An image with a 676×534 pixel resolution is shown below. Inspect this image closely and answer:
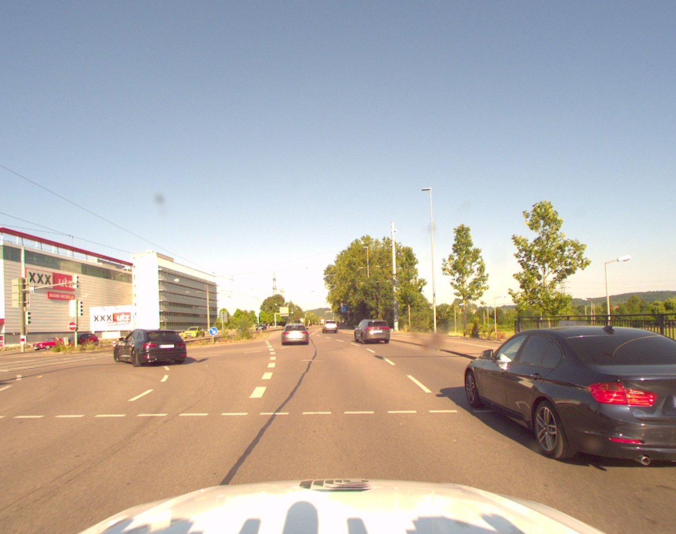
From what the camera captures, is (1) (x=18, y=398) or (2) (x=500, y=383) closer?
(2) (x=500, y=383)

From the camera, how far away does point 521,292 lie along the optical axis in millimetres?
21616

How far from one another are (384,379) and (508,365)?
5.46 metres

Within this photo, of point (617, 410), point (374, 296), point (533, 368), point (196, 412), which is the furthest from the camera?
point (374, 296)

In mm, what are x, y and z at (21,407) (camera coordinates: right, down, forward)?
(-6319, 2754, 8064)

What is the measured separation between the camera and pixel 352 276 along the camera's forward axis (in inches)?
2497

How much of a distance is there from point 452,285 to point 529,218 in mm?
10806

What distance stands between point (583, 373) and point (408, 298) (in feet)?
132

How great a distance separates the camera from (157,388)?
32.9ft

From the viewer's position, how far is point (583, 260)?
2065 centimetres

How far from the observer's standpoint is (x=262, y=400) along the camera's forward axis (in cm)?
816

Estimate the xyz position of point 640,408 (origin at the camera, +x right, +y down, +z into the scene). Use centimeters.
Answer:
(255, 119, 351)

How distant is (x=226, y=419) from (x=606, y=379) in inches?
207

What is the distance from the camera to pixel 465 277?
1270 inches

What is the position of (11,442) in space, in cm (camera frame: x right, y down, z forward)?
(-448, 238, 549)

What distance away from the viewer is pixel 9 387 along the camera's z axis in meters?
10.6

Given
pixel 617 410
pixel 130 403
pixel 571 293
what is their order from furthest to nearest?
pixel 571 293, pixel 130 403, pixel 617 410

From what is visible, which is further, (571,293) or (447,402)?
(571,293)

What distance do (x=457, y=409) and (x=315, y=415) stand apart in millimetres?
2434

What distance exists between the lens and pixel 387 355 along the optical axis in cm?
1859

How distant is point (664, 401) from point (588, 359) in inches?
31.7

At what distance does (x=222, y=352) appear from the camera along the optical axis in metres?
22.3

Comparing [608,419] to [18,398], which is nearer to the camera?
[608,419]
